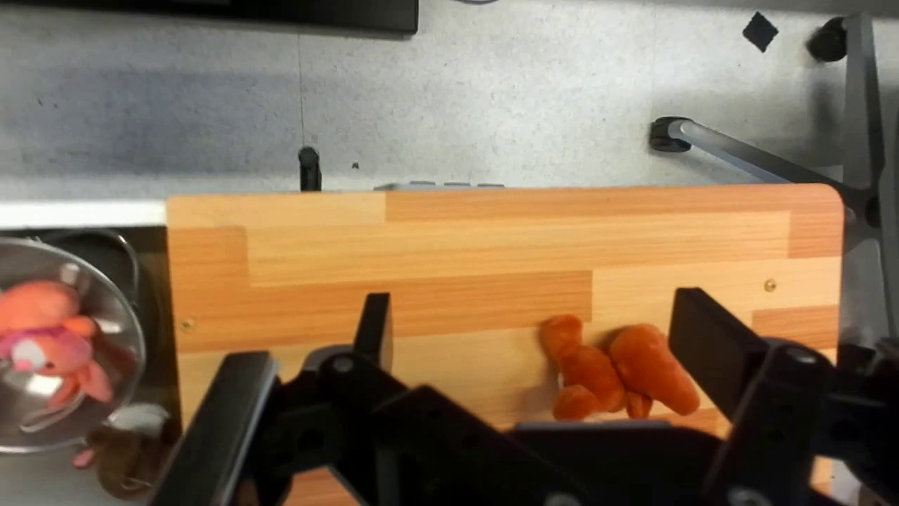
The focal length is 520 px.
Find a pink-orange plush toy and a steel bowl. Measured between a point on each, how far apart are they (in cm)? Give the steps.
Pink-orange plush toy: at (45, 332), depth: about 29.2 cm
Steel bowl: at (32, 261), depth: about 29.2 cm
Offset in the image plane: about 4.1 cm
Depth offset = 29.2 - 29.2 = 0.0 cm
Total distance = sqrt(offset in the image plane^2 + depth offset^2) = sqrt(4.1^2 + 0.0^2) = 4.1 cm
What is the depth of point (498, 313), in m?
0.282
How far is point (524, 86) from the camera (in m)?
0.906
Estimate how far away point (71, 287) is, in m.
0.298
